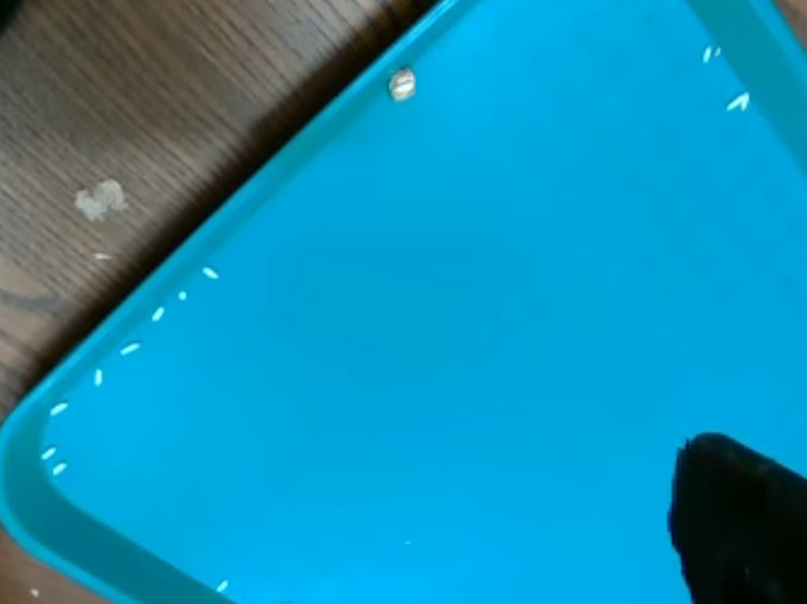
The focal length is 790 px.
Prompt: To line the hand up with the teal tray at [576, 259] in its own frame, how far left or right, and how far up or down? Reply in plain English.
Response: The alignment correction needed for the teal tray at [576, 259] in the end effector's frame is 9.8 cm right and 7.5 cm down.

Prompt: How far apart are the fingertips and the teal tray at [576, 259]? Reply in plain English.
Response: Distance from the claw tips to the teal tray at [576, 259] is estimated at 21.0 cm.

